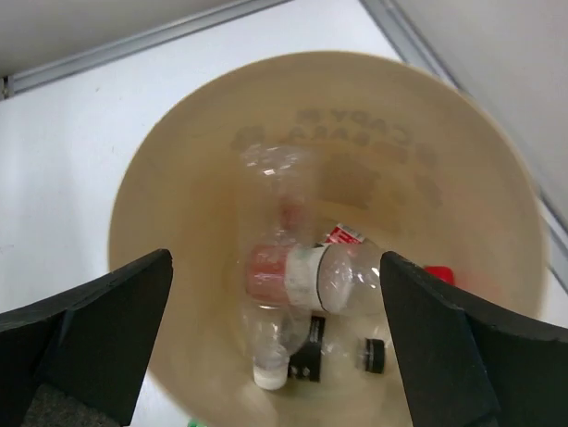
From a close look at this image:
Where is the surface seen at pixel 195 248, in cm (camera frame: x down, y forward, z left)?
(2.9, 29.8, 7.2)

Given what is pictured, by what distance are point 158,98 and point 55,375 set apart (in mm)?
545

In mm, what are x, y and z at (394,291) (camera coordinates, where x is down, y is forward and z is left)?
(28, 128, -39)

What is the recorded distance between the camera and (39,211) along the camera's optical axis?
501 millimetres

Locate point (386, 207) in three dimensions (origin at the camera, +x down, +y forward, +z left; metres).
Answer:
(-0.006, 0.356, -0.101)

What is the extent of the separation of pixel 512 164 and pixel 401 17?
47.5 centimetres

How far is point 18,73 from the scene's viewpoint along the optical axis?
637 mm

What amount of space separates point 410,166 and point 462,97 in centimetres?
8.0

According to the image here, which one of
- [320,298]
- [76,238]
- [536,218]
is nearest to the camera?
[536,218]

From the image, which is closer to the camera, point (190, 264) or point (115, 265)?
point (115, 265)

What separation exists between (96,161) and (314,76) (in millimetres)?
399

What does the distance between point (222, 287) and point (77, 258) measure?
0.237 m

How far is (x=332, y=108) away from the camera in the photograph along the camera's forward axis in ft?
0.909

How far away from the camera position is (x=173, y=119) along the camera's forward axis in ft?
0.768

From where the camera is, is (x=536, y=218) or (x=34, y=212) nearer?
(x=536, y=218)

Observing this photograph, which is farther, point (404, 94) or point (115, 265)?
point (404, 94)

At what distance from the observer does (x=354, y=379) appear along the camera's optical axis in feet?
1.115

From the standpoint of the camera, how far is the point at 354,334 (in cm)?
35.6

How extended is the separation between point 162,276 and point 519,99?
1.510ft

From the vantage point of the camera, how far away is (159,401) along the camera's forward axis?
0.389 meters

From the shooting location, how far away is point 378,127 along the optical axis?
0.280 meters

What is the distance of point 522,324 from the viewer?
2.93 inches

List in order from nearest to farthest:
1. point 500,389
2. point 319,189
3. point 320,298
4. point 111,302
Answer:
point 500,389 < point 111,302 < point 320,298 < point 319,189
